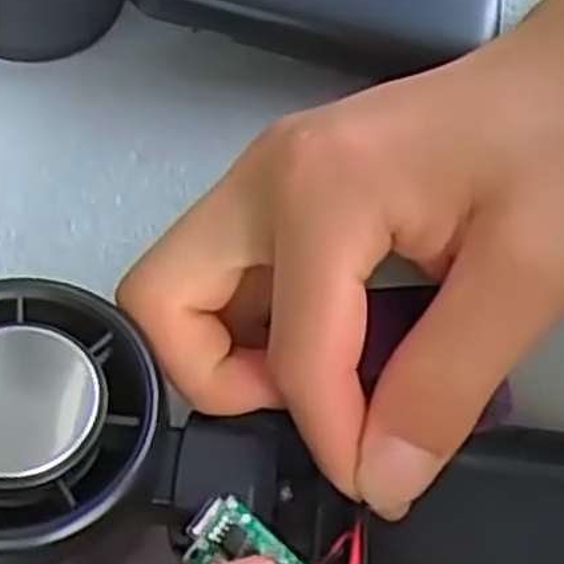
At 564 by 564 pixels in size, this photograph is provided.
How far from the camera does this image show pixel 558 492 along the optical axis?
0.22 meters

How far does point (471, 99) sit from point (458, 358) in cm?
5.3

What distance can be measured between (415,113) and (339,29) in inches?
3.33

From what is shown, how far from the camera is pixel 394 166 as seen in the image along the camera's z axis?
0.595 ft

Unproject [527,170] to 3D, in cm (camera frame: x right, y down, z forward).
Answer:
(4.7, -2.1, 18.0)

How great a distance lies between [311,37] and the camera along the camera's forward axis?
0.866 ft

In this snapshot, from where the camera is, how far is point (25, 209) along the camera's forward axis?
26.4 centimetres

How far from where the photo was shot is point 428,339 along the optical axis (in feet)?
0.60

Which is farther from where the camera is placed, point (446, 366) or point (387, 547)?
point (387, 547)

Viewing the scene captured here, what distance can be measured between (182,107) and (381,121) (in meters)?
0.11

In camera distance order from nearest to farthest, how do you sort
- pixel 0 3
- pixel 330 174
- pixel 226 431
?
pixel 330 174 < pixel 226 431 < pixel 0 3

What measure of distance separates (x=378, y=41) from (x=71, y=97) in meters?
0.09

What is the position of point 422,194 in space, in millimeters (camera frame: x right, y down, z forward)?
(27, -17, 182)

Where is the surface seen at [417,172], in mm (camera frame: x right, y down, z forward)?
(26, -21, 182)

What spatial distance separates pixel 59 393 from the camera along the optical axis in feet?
0.60

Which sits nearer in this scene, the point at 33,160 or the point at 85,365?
the point at 85,365

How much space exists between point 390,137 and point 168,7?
0.10 meters

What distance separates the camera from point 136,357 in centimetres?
19.2

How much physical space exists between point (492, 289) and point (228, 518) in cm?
6.5

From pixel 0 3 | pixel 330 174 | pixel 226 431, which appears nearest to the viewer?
pixel 330 174

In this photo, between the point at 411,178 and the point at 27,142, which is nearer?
the point at 411,178

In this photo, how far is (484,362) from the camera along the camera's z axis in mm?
181

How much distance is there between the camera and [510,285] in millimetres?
176
